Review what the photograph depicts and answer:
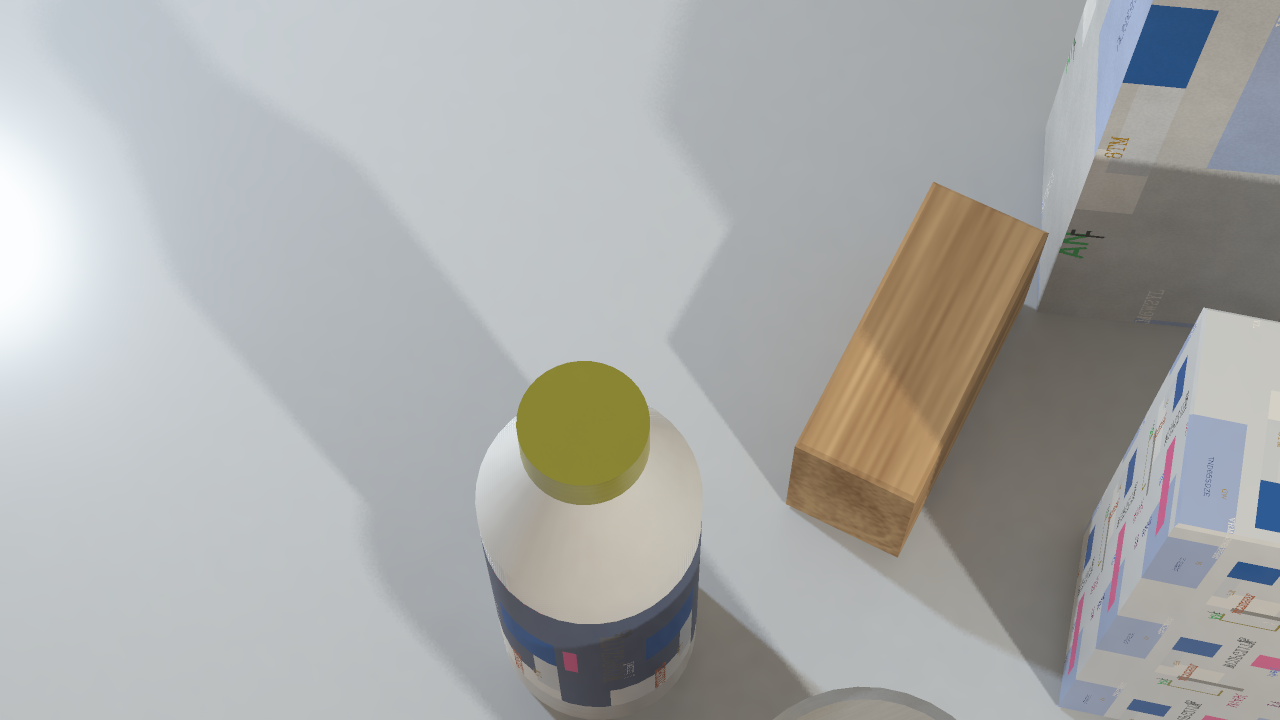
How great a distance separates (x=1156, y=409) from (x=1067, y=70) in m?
0.149

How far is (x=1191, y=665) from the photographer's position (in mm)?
591

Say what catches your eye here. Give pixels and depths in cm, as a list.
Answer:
- block [914, 369]: 63.8 cm

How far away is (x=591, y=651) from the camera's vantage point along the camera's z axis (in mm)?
585

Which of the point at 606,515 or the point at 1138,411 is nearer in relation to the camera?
the point at 606,515

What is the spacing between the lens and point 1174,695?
618 mm

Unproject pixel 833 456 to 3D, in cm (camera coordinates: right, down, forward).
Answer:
(5.3, 2.6, 62.8)

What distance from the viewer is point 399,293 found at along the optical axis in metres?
0.703

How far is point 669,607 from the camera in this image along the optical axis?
1.895 ft

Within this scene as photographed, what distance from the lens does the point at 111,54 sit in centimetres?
73.7

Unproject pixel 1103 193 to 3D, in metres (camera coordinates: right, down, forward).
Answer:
(0.126, -0.045, 0.624)

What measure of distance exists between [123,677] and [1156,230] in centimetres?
31.8

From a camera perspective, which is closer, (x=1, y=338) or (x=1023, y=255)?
(x=1023, y=255)

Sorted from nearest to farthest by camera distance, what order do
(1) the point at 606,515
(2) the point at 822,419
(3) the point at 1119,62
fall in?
(1) the point at 606,515
(3) the point at 1119,62
(2) the point at 822,419

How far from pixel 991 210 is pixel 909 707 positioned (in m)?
0.182

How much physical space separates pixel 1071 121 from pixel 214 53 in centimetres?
27.3

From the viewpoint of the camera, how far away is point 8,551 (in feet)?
2.205

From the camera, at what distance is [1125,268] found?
66.4cm
